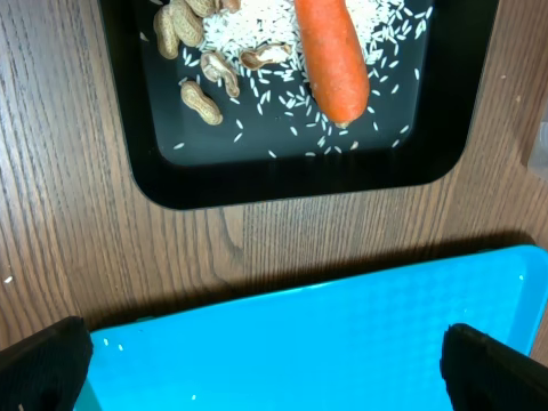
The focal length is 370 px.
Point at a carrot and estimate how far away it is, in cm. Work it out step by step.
Pixel: (332, 51)
Edges: (307, 66), (361, 54)
Apparent span = sqrt((361 - 307)^2 + (66 - 54)^2) = 55 px
True span ≈ 2.8 cm
Depth = focal length * true span / apparent span = 370 * 2.8 / 55 = 18.8 cm
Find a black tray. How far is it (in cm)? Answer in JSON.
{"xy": [224, 172], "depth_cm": 22.9}
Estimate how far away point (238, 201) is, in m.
0.204
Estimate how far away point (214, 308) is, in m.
0.273
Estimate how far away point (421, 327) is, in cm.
33.6
